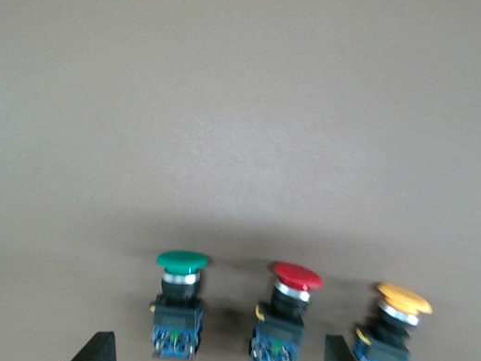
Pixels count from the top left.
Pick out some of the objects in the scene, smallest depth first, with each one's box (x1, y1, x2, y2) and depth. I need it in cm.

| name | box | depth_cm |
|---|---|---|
| green push button switch | [156, 251, 207, 275] | 26.5 |
| red push button switch | [274, 262, 323, 292] | 26.8 |
| yellow push button switch | [378, 283, 433, 315] | 27.1 |

